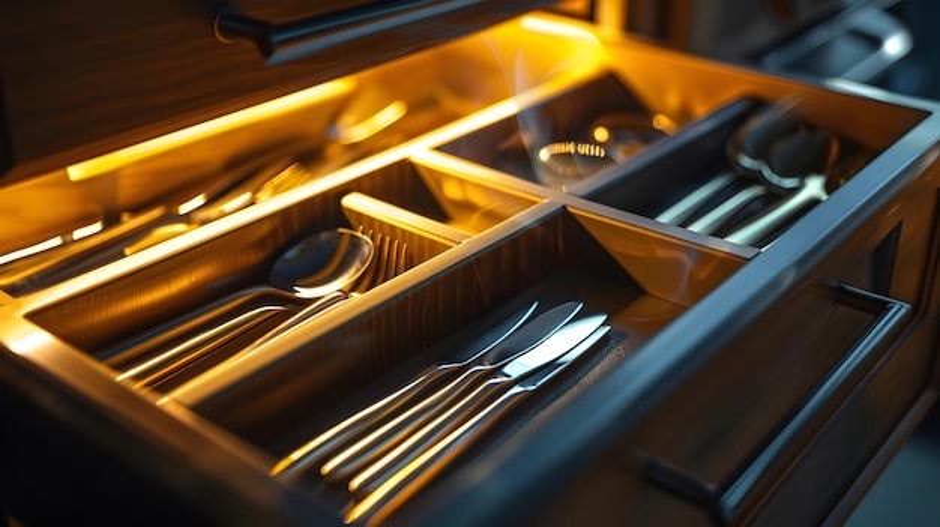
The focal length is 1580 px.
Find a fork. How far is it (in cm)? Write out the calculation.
Position in the image: (365, 283)
Edges: (250, 349), (407, 245)
Size in the image = √((407 − 250)² + (349 − 245)²) = 188 px
Physical size ≈ 11.3 cm
Depth = focal length × physical size ÷ size in the image = 1580 × 11.3 ÷ 188 = 95.0 cm
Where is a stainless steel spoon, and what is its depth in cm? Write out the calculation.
Position in the image: (224, 319)
Edges: (119, 379), (368, 240)
Size in the image = √((368 − 119)² + (379 − 240)²) = 285 px
Physical size ≈ 16.6 cm
Depth = focal length × physical size ÷ size in the image = 1580 × 16.6 ÷ 285 = 92.0 cm
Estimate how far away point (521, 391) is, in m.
0.83
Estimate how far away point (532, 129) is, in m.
1.10
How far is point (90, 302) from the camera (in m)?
0.84
